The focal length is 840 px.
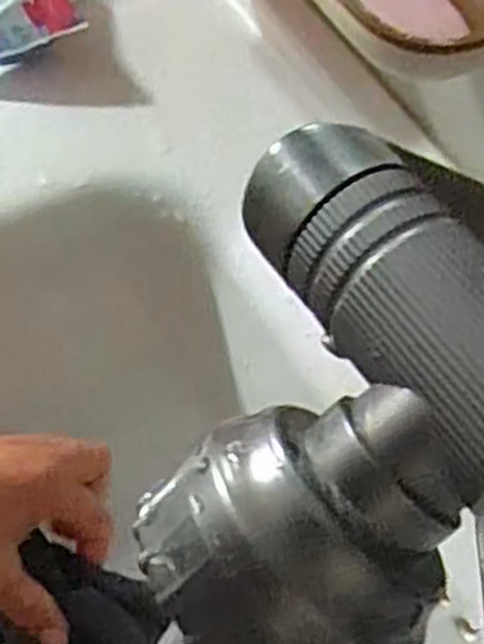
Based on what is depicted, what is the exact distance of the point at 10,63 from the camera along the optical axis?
0.52 meters

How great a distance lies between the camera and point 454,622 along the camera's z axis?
0.39 metres

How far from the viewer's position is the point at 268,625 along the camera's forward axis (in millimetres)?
119

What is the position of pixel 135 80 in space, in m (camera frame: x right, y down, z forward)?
(-0.063, -0.141, 0.523)

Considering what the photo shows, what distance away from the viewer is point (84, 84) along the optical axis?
519 millimetres

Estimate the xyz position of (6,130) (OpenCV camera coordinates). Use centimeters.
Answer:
(-13.7, -10.9, 50.4)

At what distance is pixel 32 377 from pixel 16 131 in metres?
0.14

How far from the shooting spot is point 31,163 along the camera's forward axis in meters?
0.49

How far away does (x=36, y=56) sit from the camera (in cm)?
52.1

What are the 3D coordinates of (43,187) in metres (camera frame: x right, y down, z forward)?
(-0.111, -0.074, 0.485)

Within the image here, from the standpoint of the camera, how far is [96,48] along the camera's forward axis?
519 millimetres

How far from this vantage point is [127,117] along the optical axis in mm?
517

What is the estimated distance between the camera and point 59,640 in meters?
0.41
